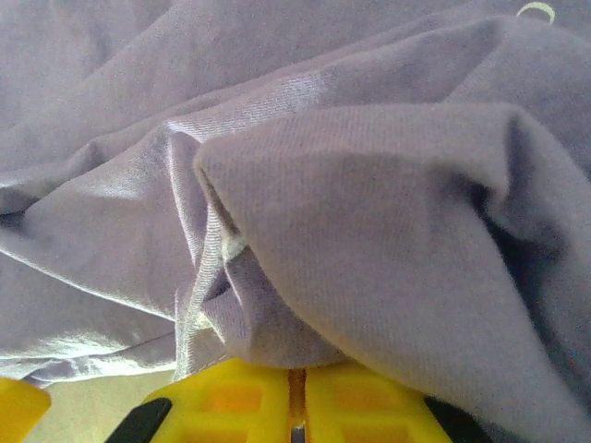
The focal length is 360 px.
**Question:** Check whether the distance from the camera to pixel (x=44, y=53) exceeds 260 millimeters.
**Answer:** No

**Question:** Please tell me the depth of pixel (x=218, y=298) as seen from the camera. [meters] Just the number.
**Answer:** 0.084

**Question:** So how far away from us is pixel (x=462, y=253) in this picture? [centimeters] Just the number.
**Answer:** 6.5

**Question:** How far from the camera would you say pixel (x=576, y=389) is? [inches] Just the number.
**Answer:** 2.7

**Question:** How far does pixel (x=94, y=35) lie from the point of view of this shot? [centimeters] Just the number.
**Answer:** 16.0

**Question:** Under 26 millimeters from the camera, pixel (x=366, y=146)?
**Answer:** No

